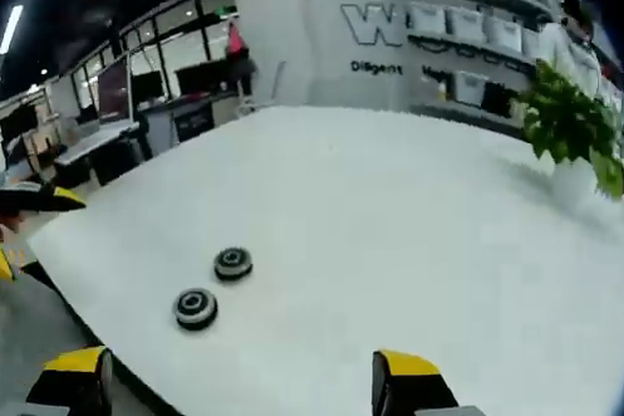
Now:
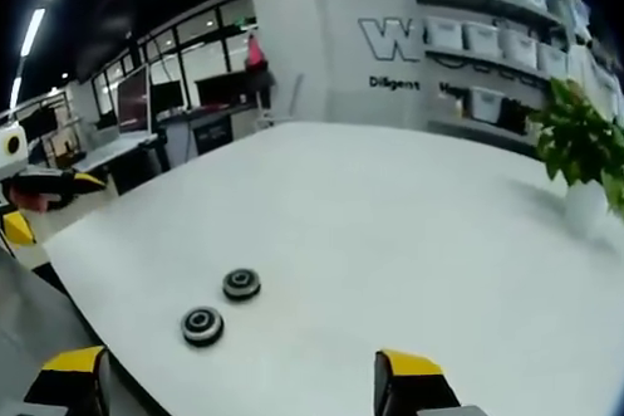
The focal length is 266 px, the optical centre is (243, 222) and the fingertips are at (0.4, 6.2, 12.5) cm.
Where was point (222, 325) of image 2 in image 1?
[216, 307]
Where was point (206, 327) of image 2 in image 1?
[199, 309]
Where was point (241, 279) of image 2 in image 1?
[232, 258]
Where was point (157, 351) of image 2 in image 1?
[150, 337]
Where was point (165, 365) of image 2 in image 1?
[158, 351]
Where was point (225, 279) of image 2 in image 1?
[216, 259]
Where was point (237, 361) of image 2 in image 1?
[232, 343]
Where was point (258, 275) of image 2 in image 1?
[249, 254]
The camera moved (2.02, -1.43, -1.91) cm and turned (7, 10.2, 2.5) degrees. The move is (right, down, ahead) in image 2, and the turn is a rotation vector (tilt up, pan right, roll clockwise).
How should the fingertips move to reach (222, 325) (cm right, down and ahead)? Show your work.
Same point in image 1: (216, 307)
Lens distortion: too large to triangulate
Estimated depth ≈ 25.1 cm
Right of the camera ≈ -2.1 cm
Down from the camera ≈ 10.3 cm
Offset = (right, down, depth) − fingertips = (-2.1, 10.3, 25.1) − (0.4, 6.2, 12.5) = (-2.5, 4.1, 12.6) cm
Would closing now pinch that exact spot? no
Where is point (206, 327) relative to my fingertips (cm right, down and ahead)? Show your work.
Same point in image 1: (199, 309)
Lens distortion: too large to triangulate
Estimated depth ≈ 24.2 cm
Right of the camera ≈ -3.5 cm
Down from the camera ≈ 10.2 cm
Offset = (right, down, depth) − fingertips = (-3.5, 10.2, 24.2) − (0.4, 6.2, 12.5) = (-3.9, 4.0, 11.7) cm
Would closing now pinch that exact spot? no
